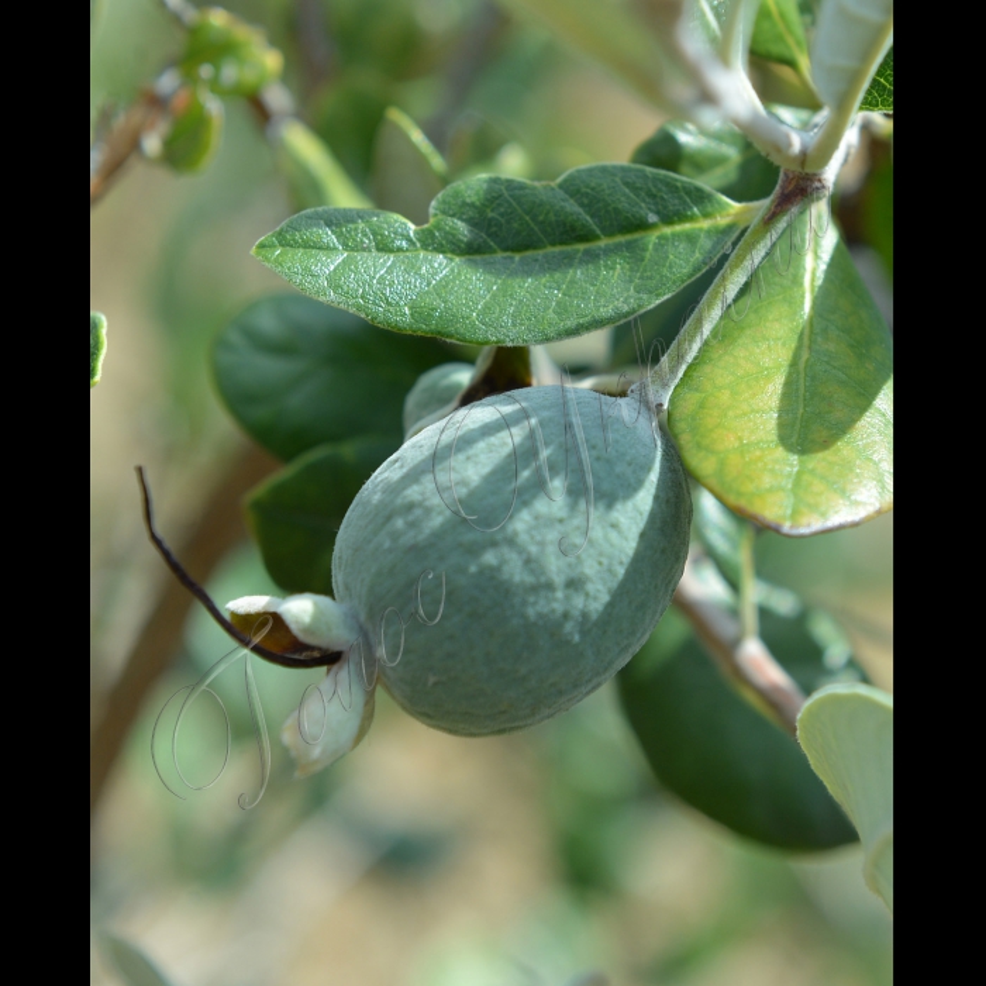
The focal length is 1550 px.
Question: Guess how far the green feijoa fruit located at (x=513, y=555) is from the lens. (in millimeters)
Answer: 150 millimetres

Question: How far is the green feijoa fruit located at (x=513, y=555) to the green leaf located at (x=512, y=254) in millimeters?
Answer: 37 millimetres

Question: From point (x=400, y=527), how far is point (x=476, y=192) in millimeters?
Answer: 41 millimetres

Question: If I'm looking through this camera, how far away is point (x=400, y=527) in millimeters?
Answer: 153 millimetres

Question: From the camera, how far is the green leaf located at (x=512, y=254) in millimeters?
Answer: 169 millimetres

Question: I want to know how far point (x=588, y=207) is from the camera. (in millimeters)
Answer: 170 millimetres

Question: what is distance of point (x=476, y=192) to the camera
(in millimeters)
Answer: 170 millimetres

Question: Report the depth value at point (x=342, y=688). (in millimeters)
Answer: 157 millimetres

